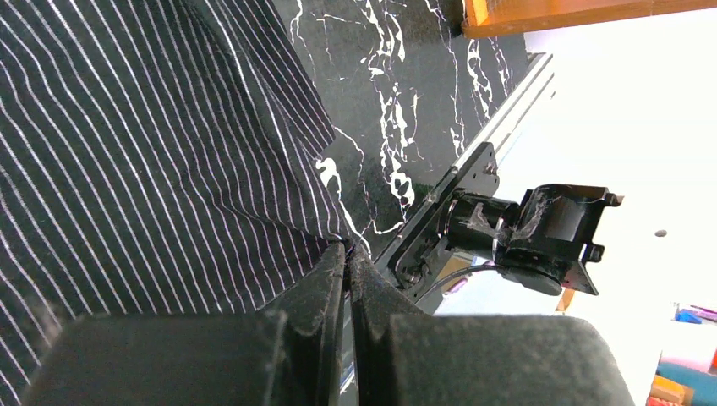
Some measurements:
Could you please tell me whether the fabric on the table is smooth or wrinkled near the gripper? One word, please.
Wrinkled
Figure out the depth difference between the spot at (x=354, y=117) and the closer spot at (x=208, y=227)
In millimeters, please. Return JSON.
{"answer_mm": 65}
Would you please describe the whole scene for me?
A dark fabric with thin white lines lies on a black surface with white, marble-like veins, and dark gripper fingers reach towards its edge. To the right, a black mechanical device with a cable is mounted by the table's edge, above a pale floor. Part of an orange-brown object shows at the top, and some colourful items are at the lower right.
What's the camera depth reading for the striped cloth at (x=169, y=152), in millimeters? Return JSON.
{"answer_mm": 185}
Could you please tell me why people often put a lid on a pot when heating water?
A lid keeps the heat in, so the water boils faster.
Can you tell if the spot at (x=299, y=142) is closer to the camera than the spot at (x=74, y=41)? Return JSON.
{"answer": false}
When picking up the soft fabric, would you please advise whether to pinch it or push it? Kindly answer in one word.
Pinch
